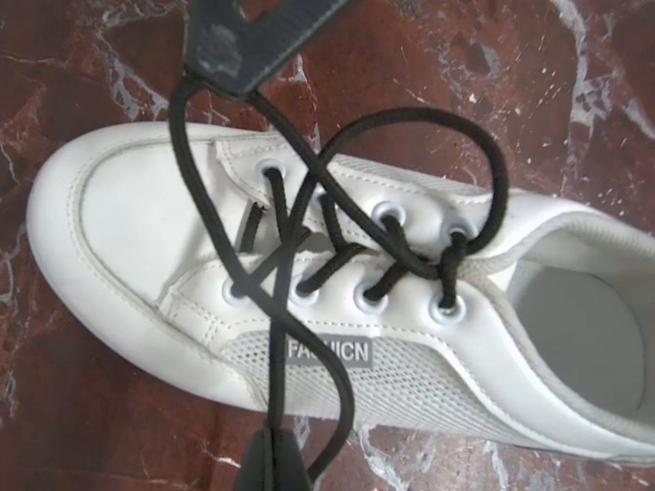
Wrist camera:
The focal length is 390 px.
Prompt: Checking: how far is point (x=440, y=350) from my camera right now (cm)? A rough figure will do.
Response: 12

Prompt: Under 5.6 centimetres from the camera, point (x=259, y=398)? Reply YES or NO.
Response: NO

Prompt: How far into the scene is point (x=438, y=220), counting from the camera (cm)? A rough figure will do.
Response: 12

